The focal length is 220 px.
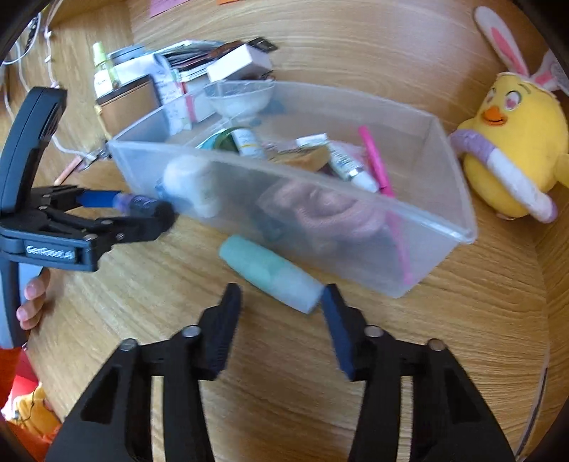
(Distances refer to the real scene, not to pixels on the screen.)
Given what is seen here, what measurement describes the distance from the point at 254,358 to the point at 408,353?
0.080 metres

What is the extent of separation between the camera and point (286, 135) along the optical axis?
242 millimetres

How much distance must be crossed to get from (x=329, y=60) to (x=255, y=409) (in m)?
0.383

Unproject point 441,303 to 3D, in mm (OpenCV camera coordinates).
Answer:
(112, 47, 118)

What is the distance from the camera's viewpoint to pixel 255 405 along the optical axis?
9.1cm

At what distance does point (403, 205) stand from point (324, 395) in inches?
3.98

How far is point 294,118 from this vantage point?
0.220 m

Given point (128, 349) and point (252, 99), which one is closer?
point (128, 349)

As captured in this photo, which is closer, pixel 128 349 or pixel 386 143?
pixel 128 349

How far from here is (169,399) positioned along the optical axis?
1.70 inches

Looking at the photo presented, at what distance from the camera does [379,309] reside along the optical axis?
122mm

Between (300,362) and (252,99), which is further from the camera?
(252,99)

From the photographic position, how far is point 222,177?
0.110m

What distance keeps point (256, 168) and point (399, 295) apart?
112mm

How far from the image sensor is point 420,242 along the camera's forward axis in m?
0.082

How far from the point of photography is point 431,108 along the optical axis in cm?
22.0

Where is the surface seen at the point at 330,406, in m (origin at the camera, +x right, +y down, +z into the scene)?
(0.027, 0.091, 0.089)
